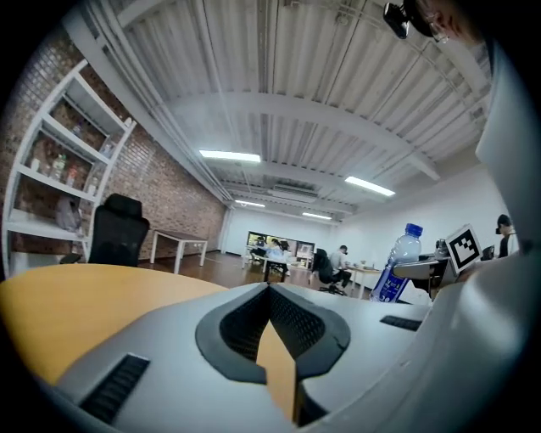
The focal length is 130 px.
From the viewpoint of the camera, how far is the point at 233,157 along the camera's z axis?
199.1 centimetres

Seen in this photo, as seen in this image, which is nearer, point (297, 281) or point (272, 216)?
point (297, 281)

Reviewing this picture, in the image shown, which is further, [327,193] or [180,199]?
[327,193]

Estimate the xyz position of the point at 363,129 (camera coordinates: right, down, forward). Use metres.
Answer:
(1.218, -1.135, 1.274)

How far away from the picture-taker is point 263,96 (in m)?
1.291

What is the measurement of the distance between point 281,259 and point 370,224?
3230 millimetres

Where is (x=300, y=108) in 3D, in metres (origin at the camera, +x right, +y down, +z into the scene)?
(0.374, -1.333, 1.284)

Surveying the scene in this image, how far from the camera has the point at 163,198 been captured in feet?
7.125

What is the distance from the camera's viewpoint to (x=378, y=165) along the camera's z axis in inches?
82.19

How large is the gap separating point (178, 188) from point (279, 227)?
3.908 m

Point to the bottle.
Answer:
(398,259)

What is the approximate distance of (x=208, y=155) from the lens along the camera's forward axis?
2.055 metres

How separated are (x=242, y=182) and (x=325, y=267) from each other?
358.0cm

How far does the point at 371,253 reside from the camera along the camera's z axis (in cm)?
315.2

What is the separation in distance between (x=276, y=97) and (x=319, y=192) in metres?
3.165

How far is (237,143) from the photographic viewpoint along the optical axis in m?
2.394

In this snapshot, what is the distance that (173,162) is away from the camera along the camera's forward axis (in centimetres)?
223.4

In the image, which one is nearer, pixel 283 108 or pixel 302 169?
pixel 283 108
